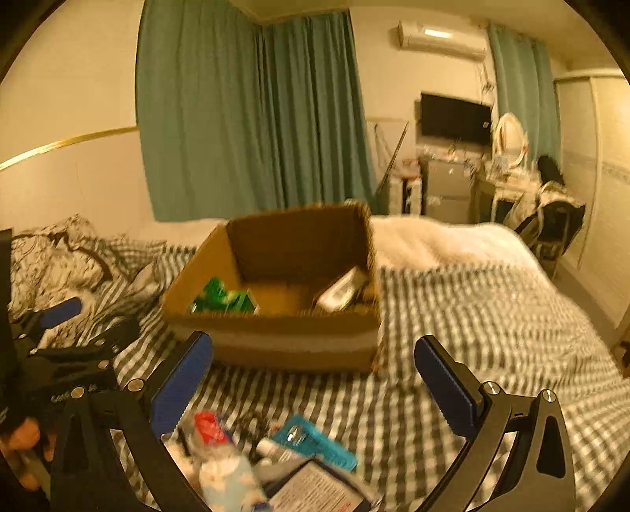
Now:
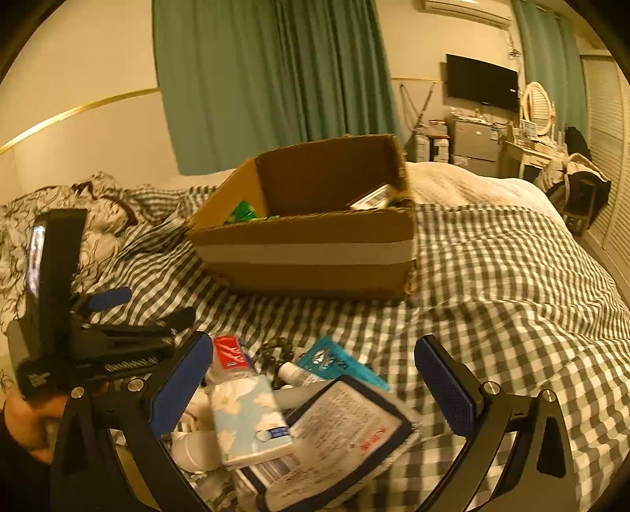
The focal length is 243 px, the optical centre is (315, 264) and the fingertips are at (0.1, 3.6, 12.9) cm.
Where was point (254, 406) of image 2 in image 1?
[238, 484]
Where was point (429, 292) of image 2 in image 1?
[396, 366]
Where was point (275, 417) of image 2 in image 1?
[256, 494]
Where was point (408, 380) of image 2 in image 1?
[375, 454]
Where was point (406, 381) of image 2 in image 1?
[372, 455]
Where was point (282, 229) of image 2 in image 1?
[252, 323]
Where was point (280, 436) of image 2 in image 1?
[262, 509]
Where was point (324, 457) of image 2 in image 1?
out of view
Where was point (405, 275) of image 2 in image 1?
[371, 358]
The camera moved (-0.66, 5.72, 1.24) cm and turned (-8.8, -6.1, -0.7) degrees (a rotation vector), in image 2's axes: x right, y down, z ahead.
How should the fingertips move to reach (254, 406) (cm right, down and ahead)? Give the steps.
In image 1: (238, 484)
Lens distortion: too large to triangulate
Depth by eye ~ 15.6 cm
Right of the camera ~ -4.6 cm
Down from the camera ~ 10.7 cm
Offset = (right, down, depth) - fingertips = (-4.6, 10.7, 15.6) - (0.1, 3.6, 12.9) = (-4.7, 7.1, 2.7) cm
Between the fingers? no
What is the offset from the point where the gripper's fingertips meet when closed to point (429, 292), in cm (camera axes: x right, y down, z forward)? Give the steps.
In image 1: (396, 366)
Lens distortion: too large to triangulate
Depth by eye ~ 28.3 cm
Right of the camera ~ 14.5 cm
Down from the camera ~ 3.6 cm
Offset = (right, down, depth) - fingertips = (14.5, 3.6, 28.3) - (0.1, 3.6, 12.9) = (14.4, 0.0, 15.4) cm
Between the fingers? no
